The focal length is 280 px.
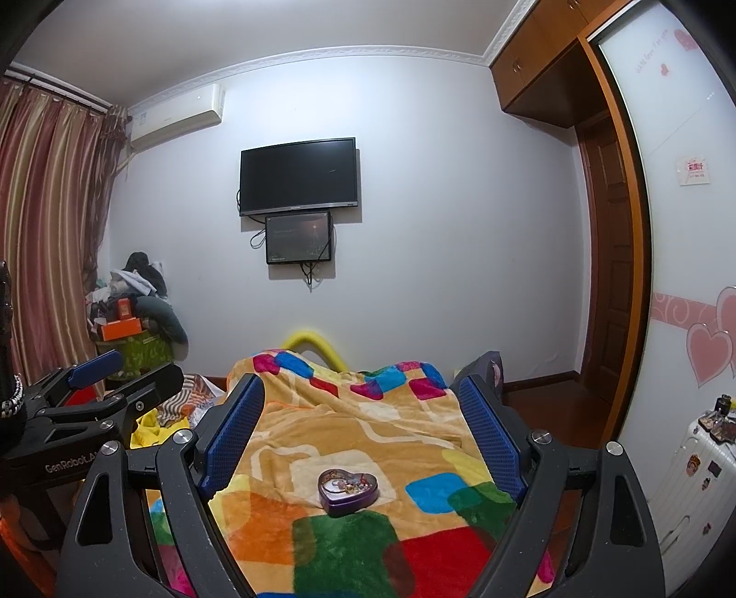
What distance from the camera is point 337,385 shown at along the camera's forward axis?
3.266ft

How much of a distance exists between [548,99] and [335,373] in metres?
2.072

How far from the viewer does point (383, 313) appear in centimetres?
172.9

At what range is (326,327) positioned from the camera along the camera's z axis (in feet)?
5.726

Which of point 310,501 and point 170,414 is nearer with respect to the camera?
point 310,501

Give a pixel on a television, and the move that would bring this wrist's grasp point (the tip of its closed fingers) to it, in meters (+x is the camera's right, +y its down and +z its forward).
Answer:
(299, 176), offset (-0.349, -0.790, 1.401)

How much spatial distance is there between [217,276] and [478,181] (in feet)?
5.907

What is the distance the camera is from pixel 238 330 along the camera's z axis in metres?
1.755

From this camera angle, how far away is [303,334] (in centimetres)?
172.2

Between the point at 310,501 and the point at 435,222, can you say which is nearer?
the point at 310,501

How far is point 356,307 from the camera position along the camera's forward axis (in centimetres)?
172.5

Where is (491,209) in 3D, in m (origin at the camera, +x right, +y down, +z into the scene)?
(0.851, -0.608, 1.617)

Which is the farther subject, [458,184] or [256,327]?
[256,327]

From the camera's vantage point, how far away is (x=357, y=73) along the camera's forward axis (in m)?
1.473

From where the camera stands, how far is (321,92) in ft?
4.926

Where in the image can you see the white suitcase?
(697,465)

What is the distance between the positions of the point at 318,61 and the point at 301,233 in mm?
1318

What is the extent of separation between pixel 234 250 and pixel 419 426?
1513 mm

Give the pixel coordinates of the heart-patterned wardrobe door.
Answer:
[690, 258]

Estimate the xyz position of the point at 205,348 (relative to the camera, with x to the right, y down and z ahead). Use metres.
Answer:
(-1.079, 0.311, 1.780)
